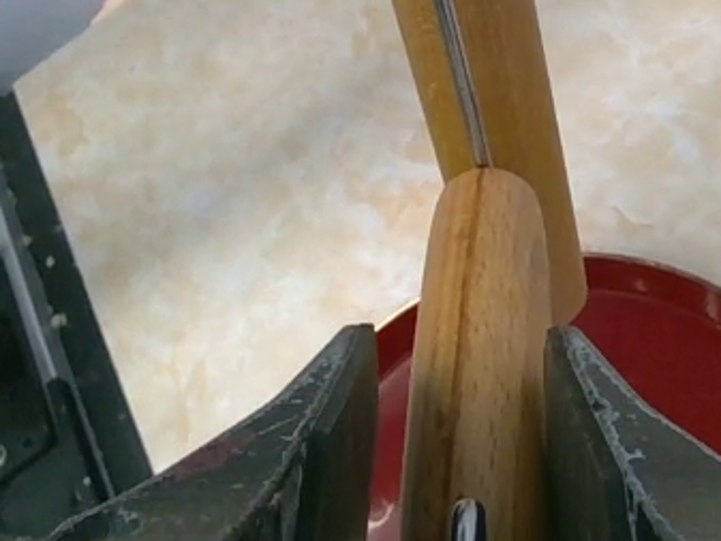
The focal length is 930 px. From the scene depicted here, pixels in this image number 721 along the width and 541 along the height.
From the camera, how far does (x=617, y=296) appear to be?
0.479 m

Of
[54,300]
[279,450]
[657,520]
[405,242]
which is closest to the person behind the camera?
[657,520]

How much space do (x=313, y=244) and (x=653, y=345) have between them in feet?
0.745

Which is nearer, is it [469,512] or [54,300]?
[469,512]

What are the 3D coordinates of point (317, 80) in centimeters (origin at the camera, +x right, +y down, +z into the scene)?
(-2.8, -13.5, 65.7)

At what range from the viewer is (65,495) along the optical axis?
582 mm

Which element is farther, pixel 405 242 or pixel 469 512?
pixel 405 242

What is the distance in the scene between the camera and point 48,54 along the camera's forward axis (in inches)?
34.36

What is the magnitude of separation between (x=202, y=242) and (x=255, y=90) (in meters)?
0.123

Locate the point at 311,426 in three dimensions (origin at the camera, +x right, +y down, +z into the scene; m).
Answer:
(-0.005, 0.017, 0.102)

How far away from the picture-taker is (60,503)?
1.903ft

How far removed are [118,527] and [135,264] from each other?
1.933 ft

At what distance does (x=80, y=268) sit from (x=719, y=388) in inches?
17.32

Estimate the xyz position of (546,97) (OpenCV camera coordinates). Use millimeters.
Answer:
(40, -37, 194)

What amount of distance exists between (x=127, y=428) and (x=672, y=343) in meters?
0.334

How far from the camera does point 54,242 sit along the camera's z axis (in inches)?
27.47

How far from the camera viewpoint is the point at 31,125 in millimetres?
769

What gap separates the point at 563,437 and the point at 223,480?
0.035m

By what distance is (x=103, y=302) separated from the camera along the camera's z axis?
2.122ft

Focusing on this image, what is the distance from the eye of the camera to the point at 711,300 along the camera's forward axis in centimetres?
44.4

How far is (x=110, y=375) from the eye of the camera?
619 mm

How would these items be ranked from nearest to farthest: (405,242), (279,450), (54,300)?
(279,450)
(405,242)
(54,300)
